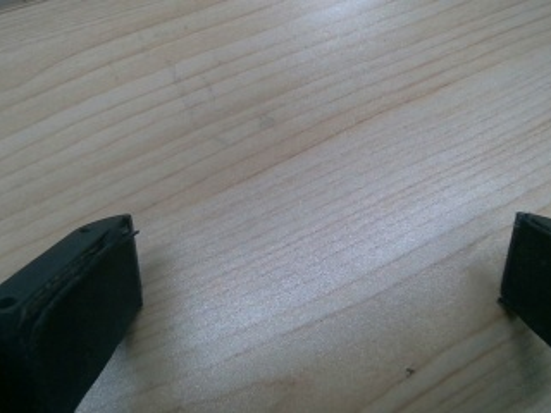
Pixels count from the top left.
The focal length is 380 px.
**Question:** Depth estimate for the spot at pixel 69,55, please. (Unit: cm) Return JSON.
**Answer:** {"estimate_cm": 13.7}

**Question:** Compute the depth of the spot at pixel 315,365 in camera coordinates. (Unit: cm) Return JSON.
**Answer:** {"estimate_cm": 9.0}

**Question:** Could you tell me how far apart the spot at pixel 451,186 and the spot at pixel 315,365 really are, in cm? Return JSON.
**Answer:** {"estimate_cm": 6.5}

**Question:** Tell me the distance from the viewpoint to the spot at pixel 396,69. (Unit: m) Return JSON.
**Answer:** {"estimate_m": 0.130}

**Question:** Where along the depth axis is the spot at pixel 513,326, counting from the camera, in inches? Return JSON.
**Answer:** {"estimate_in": 3.6}

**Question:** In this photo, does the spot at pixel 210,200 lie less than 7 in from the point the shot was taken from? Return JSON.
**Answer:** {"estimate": true}

